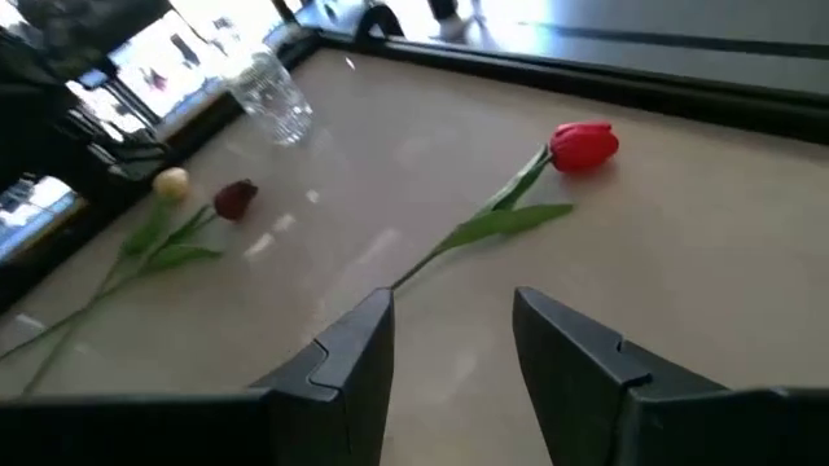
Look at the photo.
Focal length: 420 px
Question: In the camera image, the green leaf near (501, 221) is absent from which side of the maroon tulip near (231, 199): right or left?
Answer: Left.

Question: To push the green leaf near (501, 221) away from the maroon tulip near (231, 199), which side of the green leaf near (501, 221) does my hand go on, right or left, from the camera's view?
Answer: Left.

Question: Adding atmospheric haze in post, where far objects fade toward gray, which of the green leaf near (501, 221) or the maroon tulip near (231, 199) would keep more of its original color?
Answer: The green leaf.

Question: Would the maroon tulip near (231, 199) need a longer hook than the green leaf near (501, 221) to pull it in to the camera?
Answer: Yes.

